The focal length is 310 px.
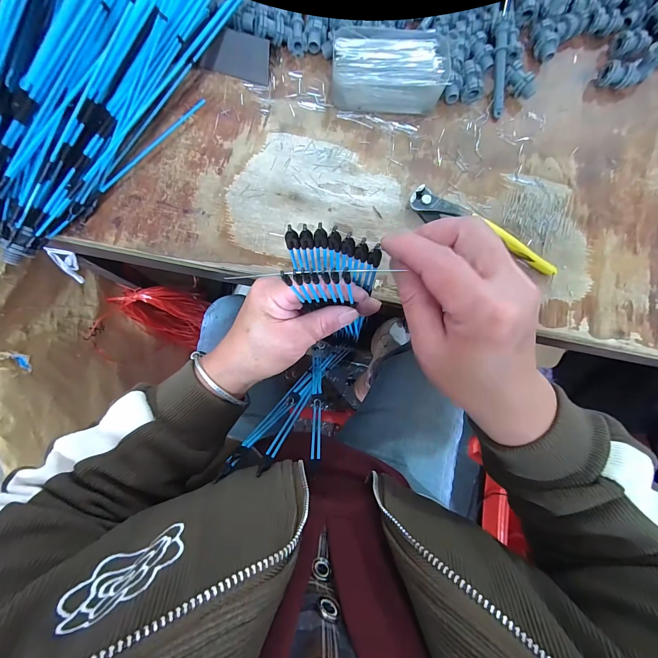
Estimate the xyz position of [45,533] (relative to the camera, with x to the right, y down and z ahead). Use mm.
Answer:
(-183, 132, 201)

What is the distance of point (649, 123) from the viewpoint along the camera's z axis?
0.384 meters

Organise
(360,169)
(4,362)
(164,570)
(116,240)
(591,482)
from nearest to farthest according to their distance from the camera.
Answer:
(164,570)
(591,482)
(116,240)
(360,169)
(4,362)

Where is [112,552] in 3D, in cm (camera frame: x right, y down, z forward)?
(-11.9, 12.2, 17.2)

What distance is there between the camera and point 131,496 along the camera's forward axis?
0.238 meters

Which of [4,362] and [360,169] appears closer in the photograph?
[360,169]

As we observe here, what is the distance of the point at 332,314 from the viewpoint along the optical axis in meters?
0.232

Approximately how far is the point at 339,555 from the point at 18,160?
0.385 meters

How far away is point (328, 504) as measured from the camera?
8.43 inches

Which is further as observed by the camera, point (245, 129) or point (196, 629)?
point (245, 129)

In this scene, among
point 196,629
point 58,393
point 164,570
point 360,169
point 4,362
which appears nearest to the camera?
point 196,629

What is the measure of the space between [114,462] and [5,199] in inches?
9.61

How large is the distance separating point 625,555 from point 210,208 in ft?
1.389

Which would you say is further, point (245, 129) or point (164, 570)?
point (245, 129)

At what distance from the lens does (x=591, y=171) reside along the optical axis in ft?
1.197

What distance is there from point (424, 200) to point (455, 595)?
1.038 ft

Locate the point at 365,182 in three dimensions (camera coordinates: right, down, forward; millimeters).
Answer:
(40, -158, 339)

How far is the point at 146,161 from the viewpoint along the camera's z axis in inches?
12.74

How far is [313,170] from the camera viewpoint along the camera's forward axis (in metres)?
0.338

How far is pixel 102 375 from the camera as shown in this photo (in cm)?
51.6

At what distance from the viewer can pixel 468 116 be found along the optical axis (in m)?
0.364

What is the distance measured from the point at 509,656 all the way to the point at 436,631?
27 mm

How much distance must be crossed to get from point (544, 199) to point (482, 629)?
1.295 feet
